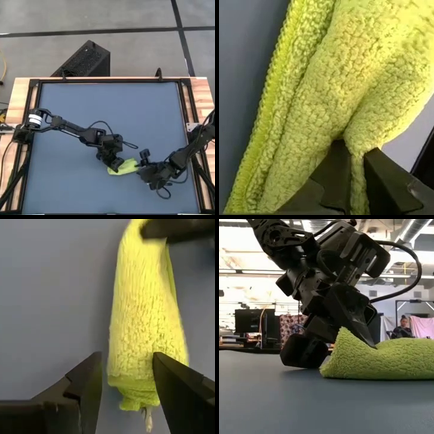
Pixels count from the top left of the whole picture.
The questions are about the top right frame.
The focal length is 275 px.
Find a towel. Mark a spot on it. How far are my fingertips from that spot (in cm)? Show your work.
Where the fingertips would meet: pixel (355, 158), depth ≈ 11.0 cm
Towel: pixel (354, 129), depth ≈ 9.9 cm
Forward = object depth - fingertip depth = 9.9 - 11.0 = -1.1 cm
Right of the fingertips ≈ -0.1 cm
Down from the fingertips ≈ -1.2 cm
Total distance = sqrt(forward^2 + right^2 + down^2) = sqrt((-1.1)^2 + (-0.1)^2 + (-1.2)^2) = 1.6 cm
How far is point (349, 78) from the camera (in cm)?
9.5
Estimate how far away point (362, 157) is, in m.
0.093
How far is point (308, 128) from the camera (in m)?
0.097
